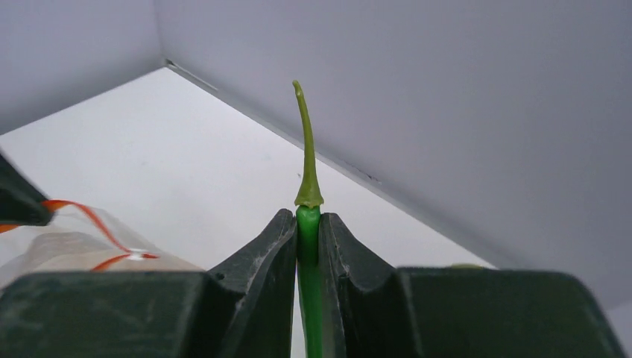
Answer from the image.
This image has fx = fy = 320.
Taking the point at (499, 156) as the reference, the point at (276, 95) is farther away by twenty-two centimetres.
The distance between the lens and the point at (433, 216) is sixty-eight centimetres.
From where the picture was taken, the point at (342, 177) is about seventy-two centimetres away.
